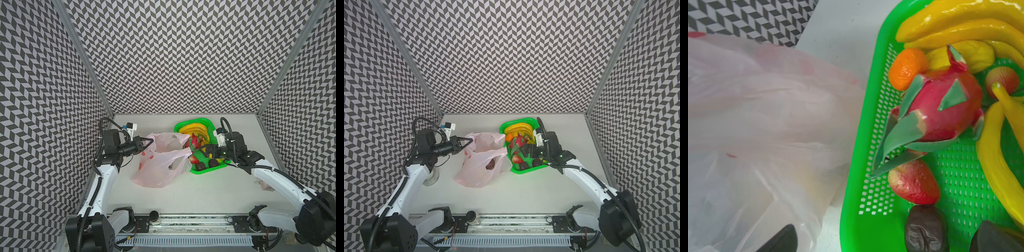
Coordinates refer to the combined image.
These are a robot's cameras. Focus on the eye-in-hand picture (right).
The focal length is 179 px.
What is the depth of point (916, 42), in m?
0.26
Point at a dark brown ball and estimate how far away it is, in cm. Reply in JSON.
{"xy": [926, 232], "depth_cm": 20.7}
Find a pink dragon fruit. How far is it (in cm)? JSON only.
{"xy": [940, 106], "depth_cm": 19.4}
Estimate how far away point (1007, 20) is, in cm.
19.9
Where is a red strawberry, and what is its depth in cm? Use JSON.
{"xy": [914, 182], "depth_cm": 23.2}
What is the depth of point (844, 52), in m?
0.50
